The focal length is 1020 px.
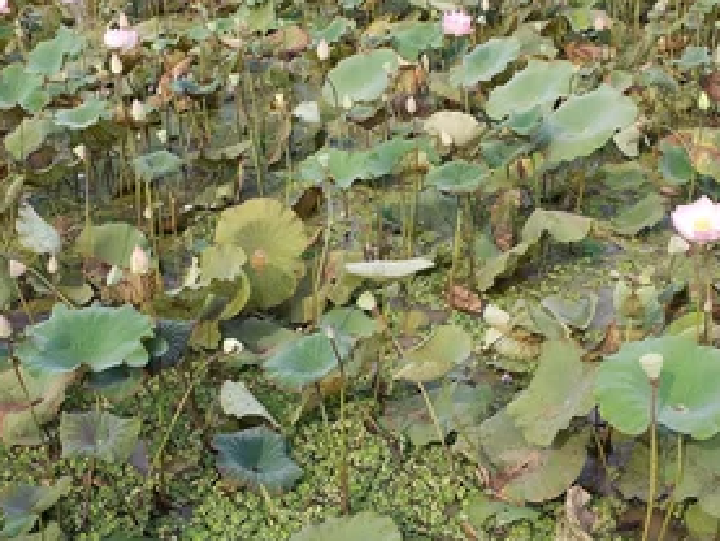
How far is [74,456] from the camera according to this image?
217 cm

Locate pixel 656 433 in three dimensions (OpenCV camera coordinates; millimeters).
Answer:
(549, 302, 1873)

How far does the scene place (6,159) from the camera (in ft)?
10.6

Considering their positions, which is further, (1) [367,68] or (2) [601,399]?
(1) [367,68]

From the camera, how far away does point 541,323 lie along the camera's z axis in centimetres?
243

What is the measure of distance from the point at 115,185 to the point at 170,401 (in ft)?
4.03

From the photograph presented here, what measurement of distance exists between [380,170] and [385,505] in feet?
3.29

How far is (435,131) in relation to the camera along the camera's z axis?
2.90m

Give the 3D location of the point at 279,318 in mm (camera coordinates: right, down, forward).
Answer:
(-215, 130, 2724)

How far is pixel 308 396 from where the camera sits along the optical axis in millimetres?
2312

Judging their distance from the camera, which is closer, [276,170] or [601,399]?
[601,399]

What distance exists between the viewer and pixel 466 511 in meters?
2.10

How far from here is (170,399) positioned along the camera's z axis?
2482mm

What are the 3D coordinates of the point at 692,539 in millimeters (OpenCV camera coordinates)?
(665, 538, 2002)

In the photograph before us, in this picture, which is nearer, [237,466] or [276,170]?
[237,466]

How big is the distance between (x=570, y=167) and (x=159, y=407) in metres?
1.72

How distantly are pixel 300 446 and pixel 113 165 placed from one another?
1.64 m

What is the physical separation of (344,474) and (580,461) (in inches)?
19.0

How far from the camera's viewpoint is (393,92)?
366 cm

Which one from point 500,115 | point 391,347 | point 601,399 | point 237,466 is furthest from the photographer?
point 500,115

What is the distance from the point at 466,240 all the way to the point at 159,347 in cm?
122

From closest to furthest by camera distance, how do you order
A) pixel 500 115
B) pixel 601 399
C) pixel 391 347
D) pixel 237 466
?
pixel 601 399 < pixel 237 466 < pixel 391 347 < pixel 500 115

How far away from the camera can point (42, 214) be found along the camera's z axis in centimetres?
337
